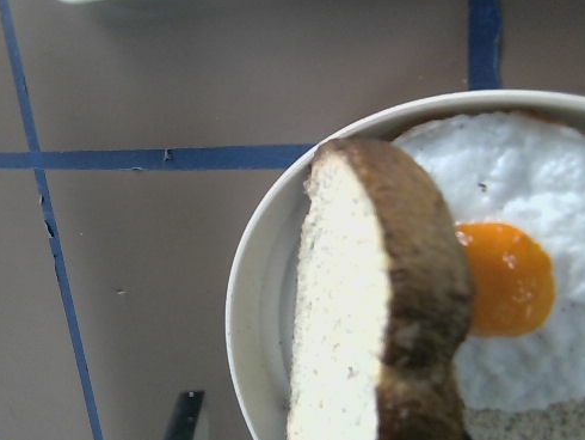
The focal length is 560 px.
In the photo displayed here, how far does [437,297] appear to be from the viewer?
0.326 feet

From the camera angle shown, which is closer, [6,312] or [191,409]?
[191,409]

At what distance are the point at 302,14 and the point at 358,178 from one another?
104mm

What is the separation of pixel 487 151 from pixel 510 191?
1.3 cm

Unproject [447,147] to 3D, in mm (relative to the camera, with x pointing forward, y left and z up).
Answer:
(161, -44, 21)

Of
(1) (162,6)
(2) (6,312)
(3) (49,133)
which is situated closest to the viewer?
(1) (162,6)

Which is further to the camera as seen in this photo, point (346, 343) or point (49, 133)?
point (49, 133)

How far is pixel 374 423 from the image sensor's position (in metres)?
0.10

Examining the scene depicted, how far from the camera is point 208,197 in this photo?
0.25 m

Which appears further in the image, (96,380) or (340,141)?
(96,380)

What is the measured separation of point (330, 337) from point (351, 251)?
3.0cm

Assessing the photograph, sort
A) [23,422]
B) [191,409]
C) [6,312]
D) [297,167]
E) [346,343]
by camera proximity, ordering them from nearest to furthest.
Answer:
[346,343], [191,409], [297,167], [6,312], [23,422]

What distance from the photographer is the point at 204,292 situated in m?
0.27

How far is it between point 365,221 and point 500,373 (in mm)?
88

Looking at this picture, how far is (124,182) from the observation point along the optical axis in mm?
273

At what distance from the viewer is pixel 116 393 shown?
0.33 metres

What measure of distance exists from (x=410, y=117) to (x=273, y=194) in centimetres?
5.4

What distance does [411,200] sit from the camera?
0.11 meters

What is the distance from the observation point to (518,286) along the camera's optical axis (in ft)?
0.50

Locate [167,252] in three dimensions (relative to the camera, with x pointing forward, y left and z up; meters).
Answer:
(0.272, 0.062, -0.016)

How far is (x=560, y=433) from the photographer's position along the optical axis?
0.17 metres

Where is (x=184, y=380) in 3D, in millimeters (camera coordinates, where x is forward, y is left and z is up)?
(294, 58, -86)

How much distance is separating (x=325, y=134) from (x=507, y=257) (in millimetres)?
83
